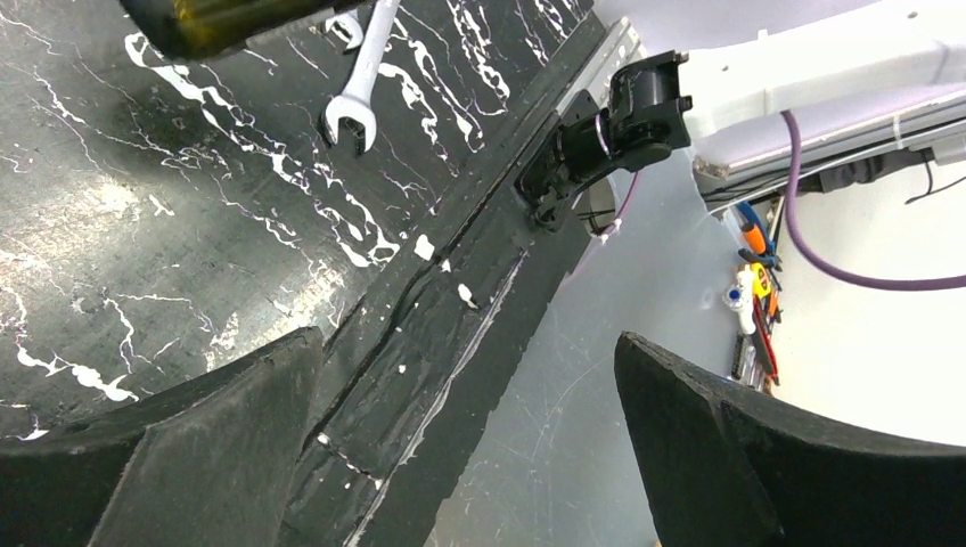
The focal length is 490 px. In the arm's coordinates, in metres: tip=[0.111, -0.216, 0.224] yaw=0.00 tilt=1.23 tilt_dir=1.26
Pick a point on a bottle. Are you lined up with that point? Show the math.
Bottle: at (196, 29)
Going straight down, the gripper lands at: (245, 366)
Offset right in the picture ~ -0.067 m
Offset up in the picture ~ 0.146 m
Picture right, in the arm's axes = (cos(yaw), sin(yaw)) = (cos(0.00), sin(0.00)) = (1.000, 0.000)
Picture up, in the arm's axes = (-sin(yaw), cos(yaw)) = (0.000, 1.000)
Move = offset right * picture right + offset up * picture up = -0.067 * (1.000, 0.000) + 0.146 * (0.000, 1.000) = (-0.067, 0.146) m
Goal = tip + move = (0.111, -0.216) + (-0.067, 0.146) = (0.044, -0.070) m
Length of the move = sqrt((-0.067)**2 + 0.146**2) = 0.161 m
Lined up (within 0.02 m)? 0.161 >= 0.02, so no
